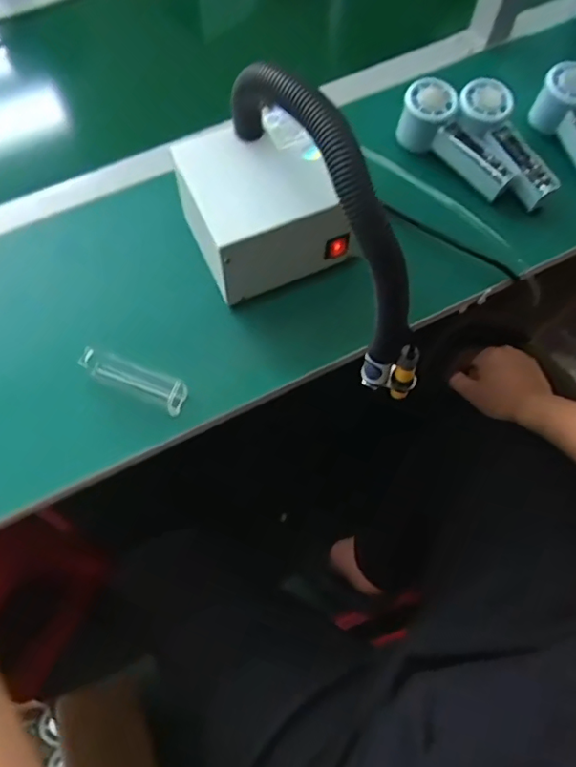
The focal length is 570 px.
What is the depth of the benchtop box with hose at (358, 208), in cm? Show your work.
Edges: (249, 65), (413, 388)
Real size ~ 31.3 cm
Size in the image = sqrt((413 - 249)**2 + (388 - 65)**2) = 362 px
Depth = focal length * real size / size in the image = 570 * 31.3 / 362 = 49.3 cm
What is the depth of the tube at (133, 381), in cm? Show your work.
Edges: (83, 352), (185, 402)
Real size ~ 10.7 cm
Size in the image = sqrt((185 - 83)**2 + (402 - 352)**2) = 114 px
Depth = focal length * real size / size in the image = 570 * 10.7 / 114 = 53.5 cm
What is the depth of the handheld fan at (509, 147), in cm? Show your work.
Edges: (467, 84), (552, 193)
Real size ~ 15.1 cm
Size in the image = sqrt((552 - 467)**2 + (193 - 84)**2) = 138 px
Depth = focal length * real size / size in the image = 570 * 15.1 / 138 = 62.4 cm
